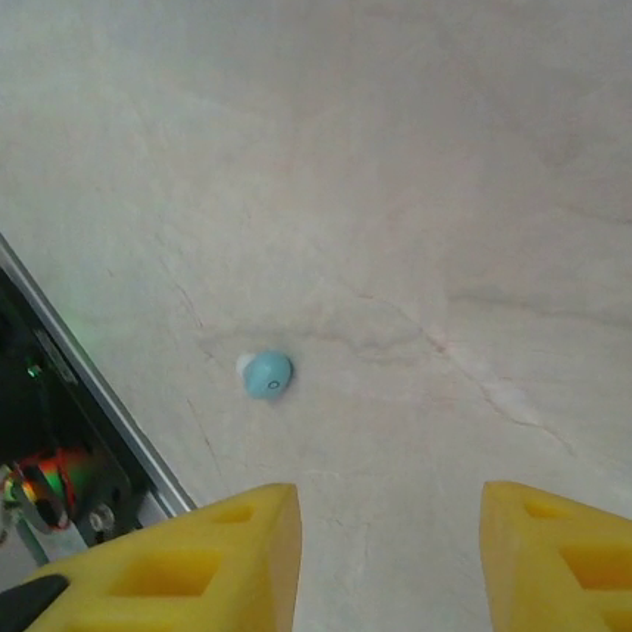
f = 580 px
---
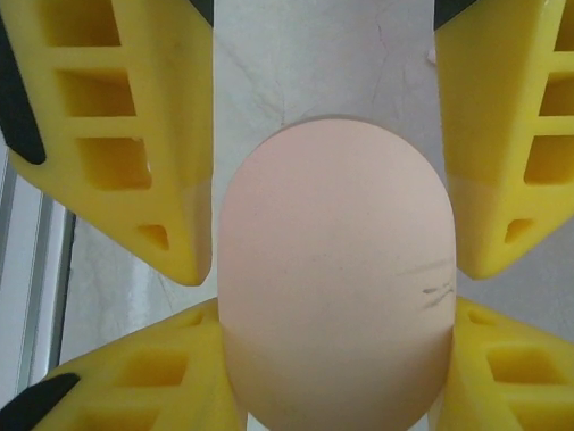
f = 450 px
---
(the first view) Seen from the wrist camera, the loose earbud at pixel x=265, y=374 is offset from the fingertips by 1.8 inches left.
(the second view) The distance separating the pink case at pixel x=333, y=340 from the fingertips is 0.8 inches.
